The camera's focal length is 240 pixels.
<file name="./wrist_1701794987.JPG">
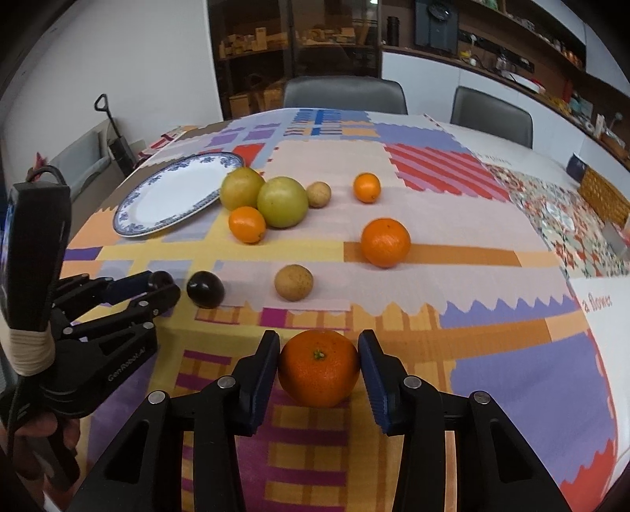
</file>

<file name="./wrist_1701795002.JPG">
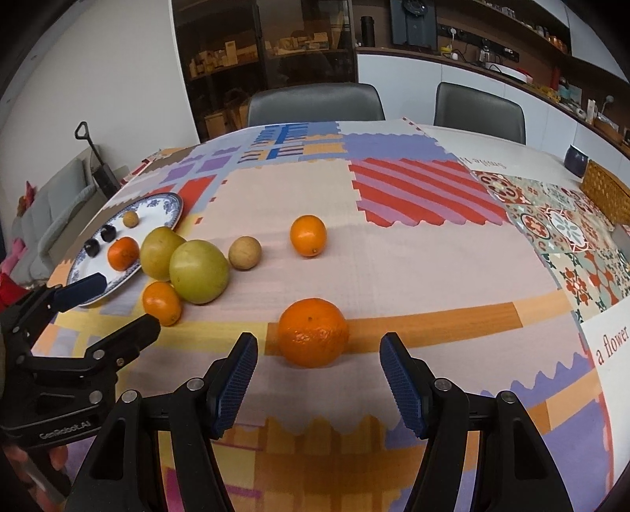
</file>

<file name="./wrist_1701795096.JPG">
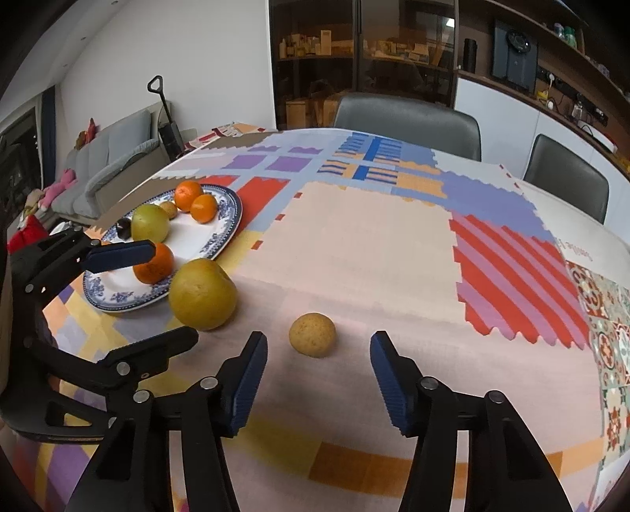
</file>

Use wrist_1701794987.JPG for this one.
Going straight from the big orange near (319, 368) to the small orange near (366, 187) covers 19.7 centimetres.
